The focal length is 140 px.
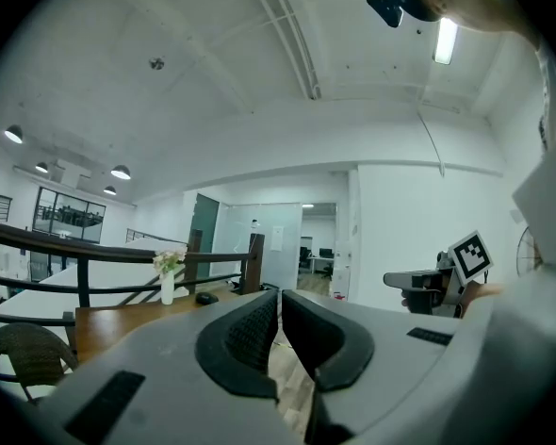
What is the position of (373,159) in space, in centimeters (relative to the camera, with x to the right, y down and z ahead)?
(103.0, -67.2, 129.5)

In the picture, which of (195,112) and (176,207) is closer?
(195,112)

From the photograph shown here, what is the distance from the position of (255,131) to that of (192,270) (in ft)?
8.55

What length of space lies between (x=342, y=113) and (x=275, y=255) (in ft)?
10.67

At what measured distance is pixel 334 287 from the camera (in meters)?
2.17

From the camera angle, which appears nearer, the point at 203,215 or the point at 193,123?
the point at 193,123

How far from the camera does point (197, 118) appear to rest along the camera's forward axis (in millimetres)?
2338

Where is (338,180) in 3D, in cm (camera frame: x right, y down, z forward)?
(149.6, -103.0, 327.9)

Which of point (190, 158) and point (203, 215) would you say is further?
point (203, 215)

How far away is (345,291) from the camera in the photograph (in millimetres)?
2076

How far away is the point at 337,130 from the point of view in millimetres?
1526

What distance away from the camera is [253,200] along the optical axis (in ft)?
13.49

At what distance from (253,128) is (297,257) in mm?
2900

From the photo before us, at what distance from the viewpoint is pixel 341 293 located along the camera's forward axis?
208.1 cm

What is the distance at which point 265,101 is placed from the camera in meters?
2.06

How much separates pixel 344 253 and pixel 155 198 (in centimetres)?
514.9

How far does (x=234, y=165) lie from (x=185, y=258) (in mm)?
1670

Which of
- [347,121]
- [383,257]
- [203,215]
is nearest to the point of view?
[383,257]

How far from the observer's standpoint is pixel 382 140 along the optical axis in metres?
1.28

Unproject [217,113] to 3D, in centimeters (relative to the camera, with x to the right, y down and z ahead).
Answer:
(-120.1, -216.2, 228.3)

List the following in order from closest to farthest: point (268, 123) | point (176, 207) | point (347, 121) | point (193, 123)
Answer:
point (347, 121) → point (268, 123) → point (193, 123) → point (176, 207)

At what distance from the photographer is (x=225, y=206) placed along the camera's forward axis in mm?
4360

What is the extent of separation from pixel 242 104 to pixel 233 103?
168 mm
